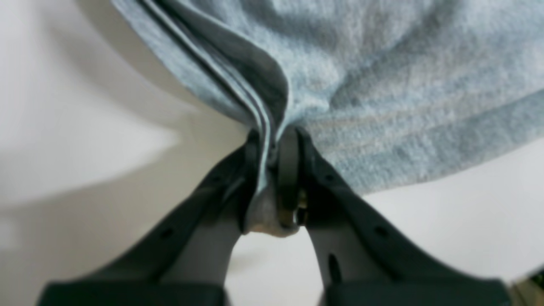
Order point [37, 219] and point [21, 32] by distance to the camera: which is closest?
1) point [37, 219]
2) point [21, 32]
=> 2
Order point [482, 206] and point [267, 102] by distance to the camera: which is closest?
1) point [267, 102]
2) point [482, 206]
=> 1
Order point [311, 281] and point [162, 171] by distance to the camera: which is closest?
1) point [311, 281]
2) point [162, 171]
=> 2
